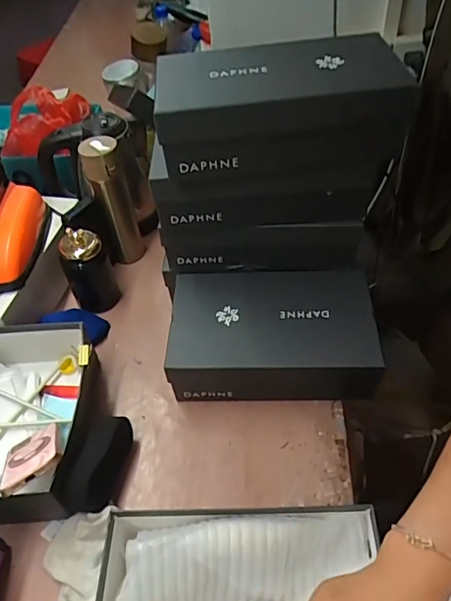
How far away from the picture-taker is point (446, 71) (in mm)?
807

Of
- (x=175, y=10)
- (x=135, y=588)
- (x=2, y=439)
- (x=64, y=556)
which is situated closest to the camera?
(x=135, y=588)

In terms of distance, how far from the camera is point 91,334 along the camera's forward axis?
803 millimetres

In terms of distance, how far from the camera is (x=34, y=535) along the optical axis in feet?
2.029

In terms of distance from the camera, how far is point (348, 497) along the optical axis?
2.021ft

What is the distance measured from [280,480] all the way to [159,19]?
101.9cm

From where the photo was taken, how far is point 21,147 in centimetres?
93.7

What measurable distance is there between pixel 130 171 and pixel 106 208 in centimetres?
10.3

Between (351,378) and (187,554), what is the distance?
1.009 feet

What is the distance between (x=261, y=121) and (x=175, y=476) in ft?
1.548

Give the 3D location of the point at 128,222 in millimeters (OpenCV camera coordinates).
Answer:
(-181, -145, 891)

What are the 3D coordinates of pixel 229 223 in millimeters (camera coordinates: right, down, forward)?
(6, -110, 685)

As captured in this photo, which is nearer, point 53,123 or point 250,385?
point 250,385

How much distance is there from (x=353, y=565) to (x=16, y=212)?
684mm

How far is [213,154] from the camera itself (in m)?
0.579

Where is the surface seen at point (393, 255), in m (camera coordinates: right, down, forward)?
(0.333, -0.090, 0.950)

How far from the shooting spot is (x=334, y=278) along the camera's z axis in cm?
74.5

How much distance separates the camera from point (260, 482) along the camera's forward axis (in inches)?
25.07

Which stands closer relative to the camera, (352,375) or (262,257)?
(352,375)

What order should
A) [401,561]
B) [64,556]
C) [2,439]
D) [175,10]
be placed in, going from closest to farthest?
1. [401,561]
2. [64,556]
3. [2,439]
4. [175,10]

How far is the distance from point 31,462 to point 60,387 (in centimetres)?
17.6

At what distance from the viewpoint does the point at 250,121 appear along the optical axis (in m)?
0.536

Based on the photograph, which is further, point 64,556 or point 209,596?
point 64,556
